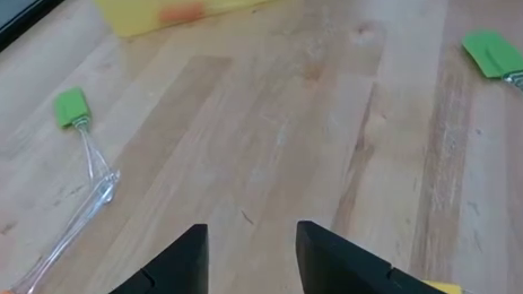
[request] Shift the hand to face the stray green spatula at (502, 61): how much over and up or down? Give it in centimetres.
[reply] right by 22.2 cm, then up by 3.9 cm
[request] How far is it, along the gripper's heading, from the fingertips to the stray green spatula at (502, 61)? Give it in centimetres.
[reply] about 21.1 cm
